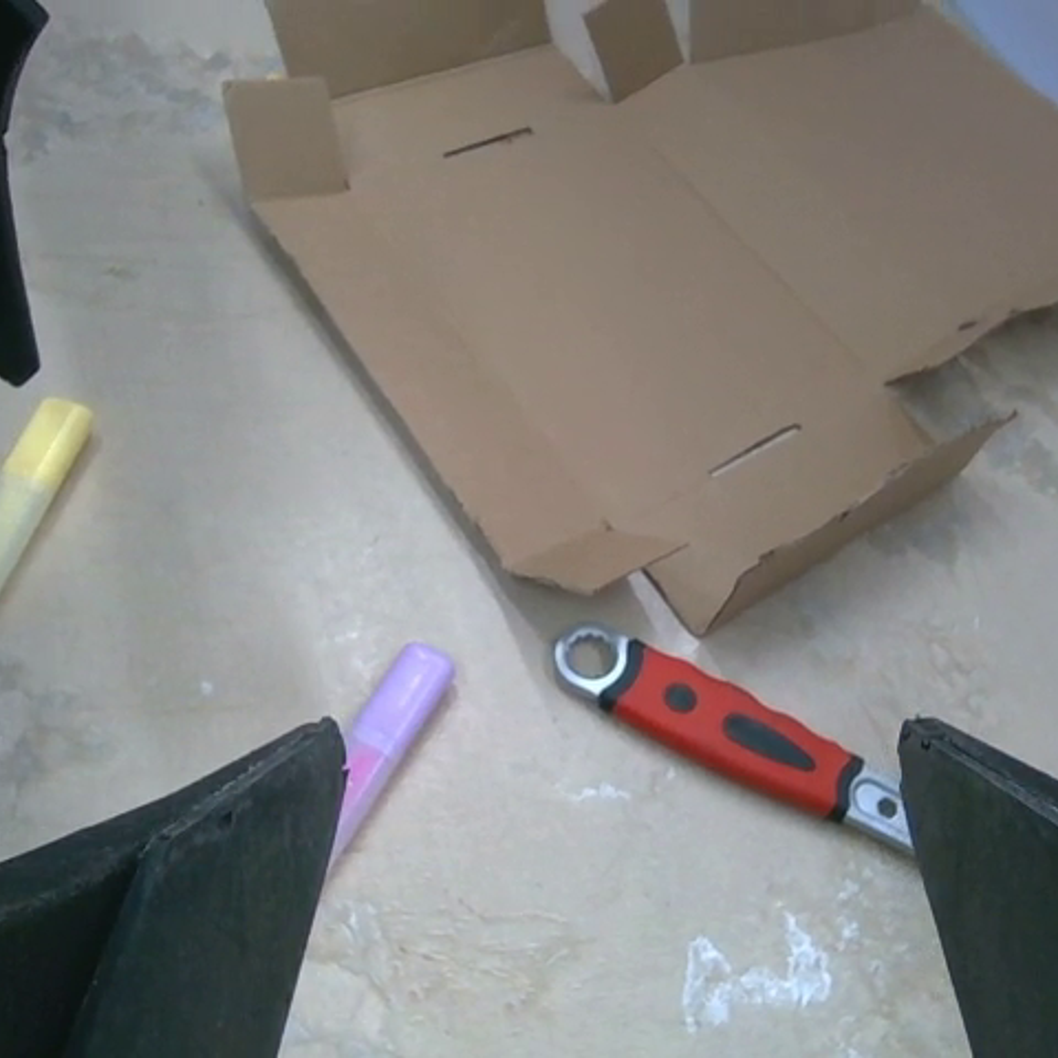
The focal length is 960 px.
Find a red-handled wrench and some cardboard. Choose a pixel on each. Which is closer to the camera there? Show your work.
Red-handled wrench: pixel (684, 706), depth ≈ 39.4 cm
Cardboard: pixel (640, 281), depth ≈ 52.8 cm
Compare the depths: 39.4 < 52.8
Answer: red-handled wrench
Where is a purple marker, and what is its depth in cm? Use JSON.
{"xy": [380, 737], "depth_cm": 36.5}
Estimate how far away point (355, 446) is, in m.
0.448
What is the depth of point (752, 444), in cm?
48.4
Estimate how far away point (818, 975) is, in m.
0.362
